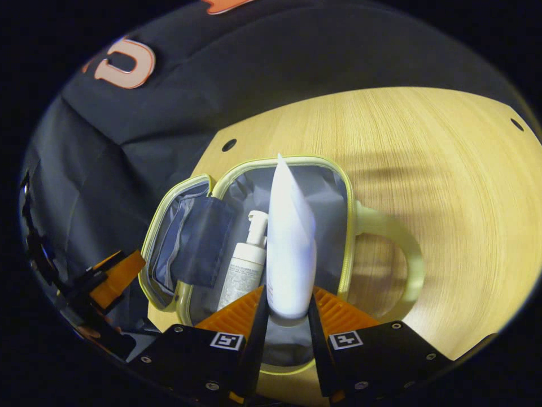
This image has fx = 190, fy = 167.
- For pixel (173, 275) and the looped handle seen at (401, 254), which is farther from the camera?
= pixel (173, 275)
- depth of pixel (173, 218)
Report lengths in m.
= 0.356
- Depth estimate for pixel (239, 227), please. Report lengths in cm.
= 29.3
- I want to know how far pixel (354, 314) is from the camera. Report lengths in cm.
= 8.6
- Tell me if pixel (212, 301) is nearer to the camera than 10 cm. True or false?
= False
